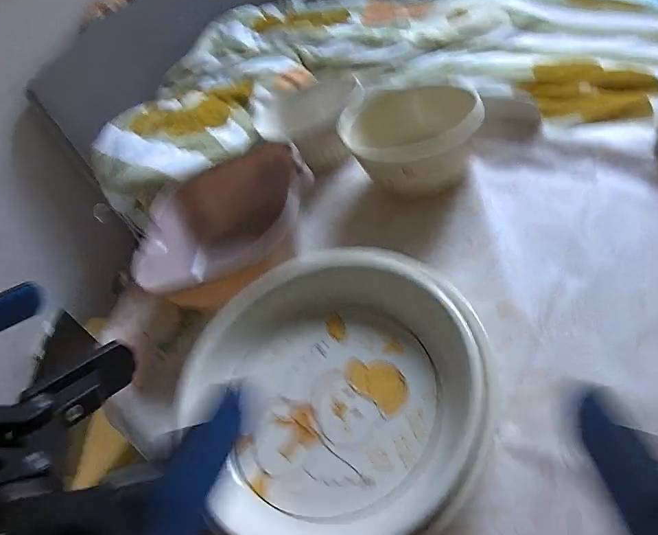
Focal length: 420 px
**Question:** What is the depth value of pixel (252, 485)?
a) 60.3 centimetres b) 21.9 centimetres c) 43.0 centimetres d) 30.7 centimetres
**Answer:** b)

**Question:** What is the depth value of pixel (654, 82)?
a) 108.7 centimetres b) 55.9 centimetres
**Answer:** b)

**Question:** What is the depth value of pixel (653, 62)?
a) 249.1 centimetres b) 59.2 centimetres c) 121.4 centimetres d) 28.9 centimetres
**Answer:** b)

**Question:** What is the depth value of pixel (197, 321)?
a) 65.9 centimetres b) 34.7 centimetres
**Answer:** b)

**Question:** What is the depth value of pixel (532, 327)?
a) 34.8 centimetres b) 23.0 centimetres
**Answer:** b)

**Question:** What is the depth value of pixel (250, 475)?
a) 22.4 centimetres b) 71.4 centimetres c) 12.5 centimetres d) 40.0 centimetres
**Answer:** a)

